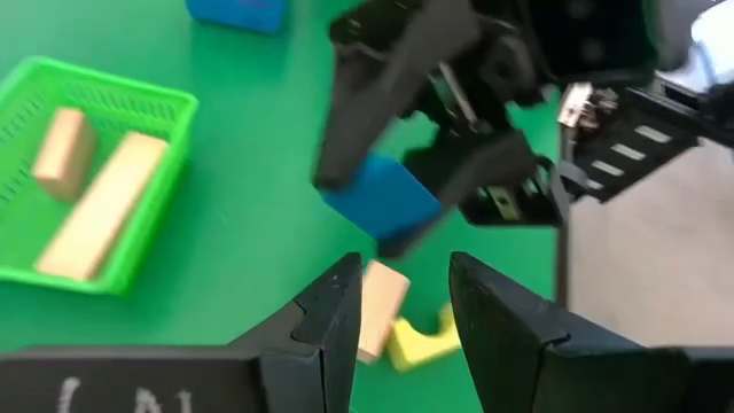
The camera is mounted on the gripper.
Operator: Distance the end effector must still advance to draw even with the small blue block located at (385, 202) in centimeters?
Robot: Still 3.1 cm.
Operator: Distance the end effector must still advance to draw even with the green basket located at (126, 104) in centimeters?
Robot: Still 19.1 cm.
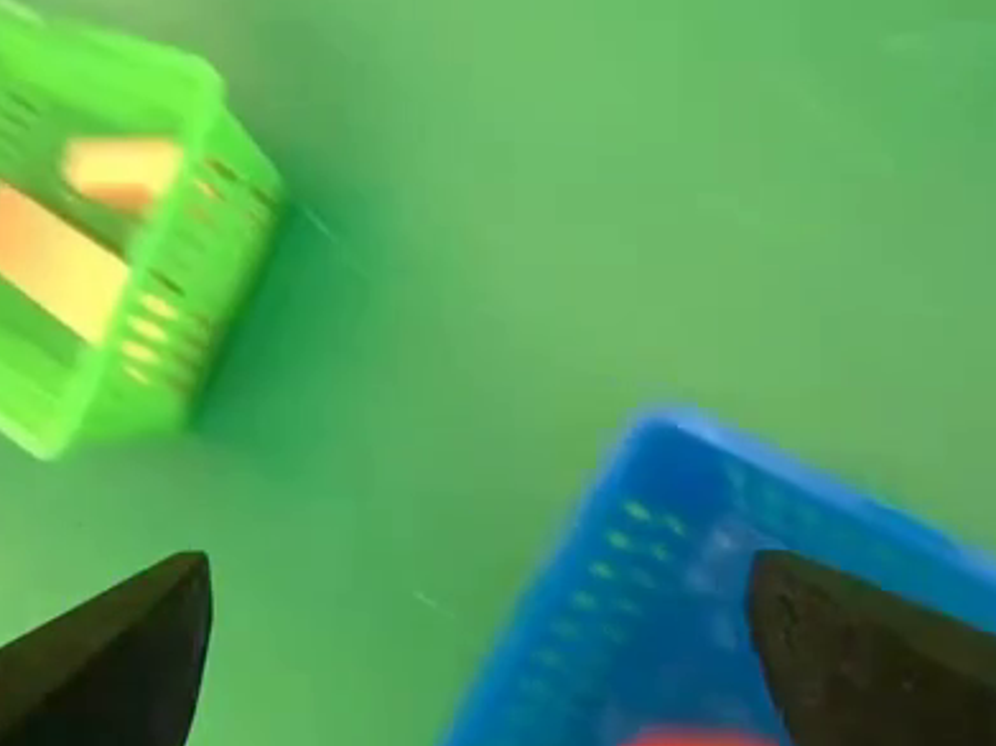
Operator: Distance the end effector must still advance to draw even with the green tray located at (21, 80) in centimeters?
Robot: Still 22.9 cm.
